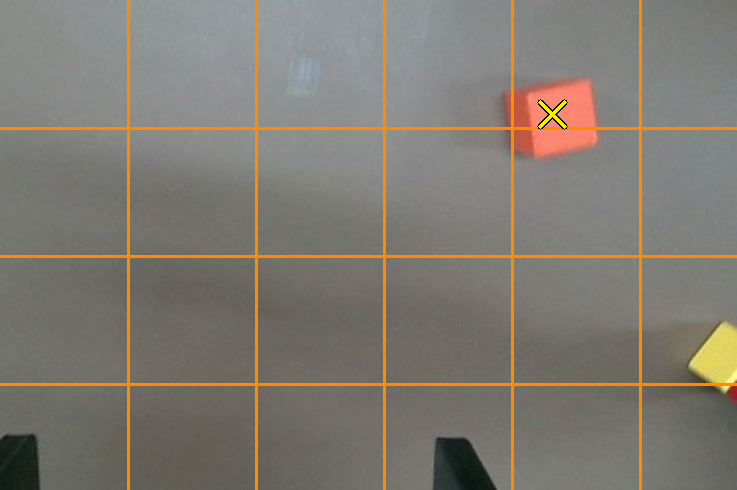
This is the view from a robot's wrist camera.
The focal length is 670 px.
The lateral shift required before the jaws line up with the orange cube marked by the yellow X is 21 centimetres to the right.
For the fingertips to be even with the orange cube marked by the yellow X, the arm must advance 35 centimetres.
